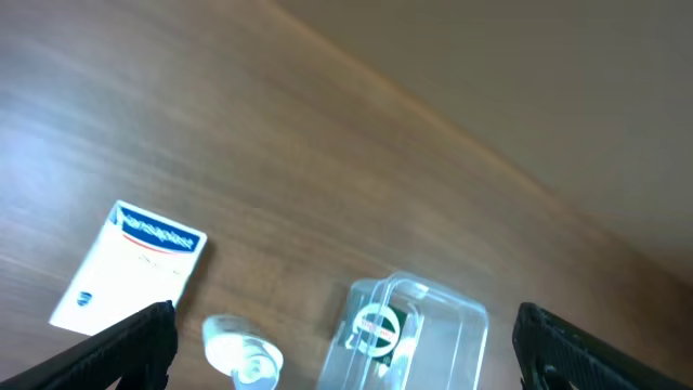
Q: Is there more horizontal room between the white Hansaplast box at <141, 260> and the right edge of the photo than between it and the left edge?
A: Yes
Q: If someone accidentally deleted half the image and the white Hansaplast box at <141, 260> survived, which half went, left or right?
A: Right
